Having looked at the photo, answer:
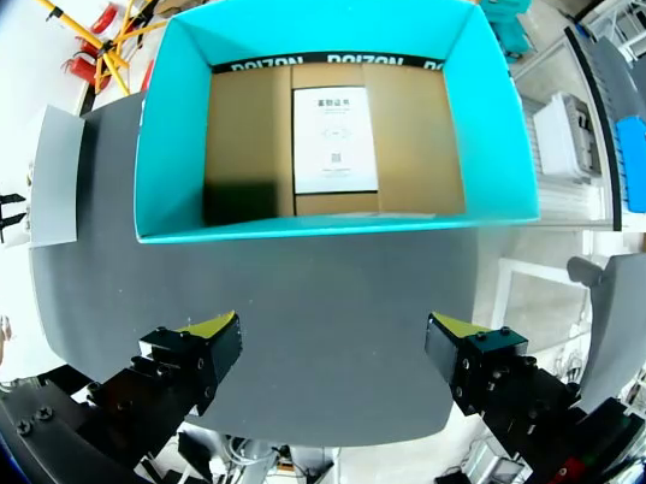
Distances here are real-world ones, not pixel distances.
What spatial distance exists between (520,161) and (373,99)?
228mm

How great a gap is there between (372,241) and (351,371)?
0.206 m

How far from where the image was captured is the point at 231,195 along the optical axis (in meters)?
0.350

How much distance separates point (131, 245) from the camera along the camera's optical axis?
1.195ft

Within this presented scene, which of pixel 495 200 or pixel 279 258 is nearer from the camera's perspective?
pixel 495 200

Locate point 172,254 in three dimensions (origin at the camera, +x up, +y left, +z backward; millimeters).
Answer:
(-23, 244, -361)

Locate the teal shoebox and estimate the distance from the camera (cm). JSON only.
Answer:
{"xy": [491, 125], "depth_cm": 23.6}

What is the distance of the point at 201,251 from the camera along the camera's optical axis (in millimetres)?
358

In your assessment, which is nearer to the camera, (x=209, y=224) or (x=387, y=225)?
(x=387, y=225)

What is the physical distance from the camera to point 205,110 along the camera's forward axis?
1.097 feet

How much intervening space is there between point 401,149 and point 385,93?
0.094m

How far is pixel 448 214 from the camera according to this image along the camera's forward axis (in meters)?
0.335

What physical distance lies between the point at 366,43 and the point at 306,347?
0.454 metres

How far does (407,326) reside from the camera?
0.353 m

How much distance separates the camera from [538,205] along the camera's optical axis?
184 mm

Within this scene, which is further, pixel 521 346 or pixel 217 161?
pixel 217 161

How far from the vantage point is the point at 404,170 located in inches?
13.24

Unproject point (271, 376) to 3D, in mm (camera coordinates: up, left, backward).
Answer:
(-217, 85, -365)
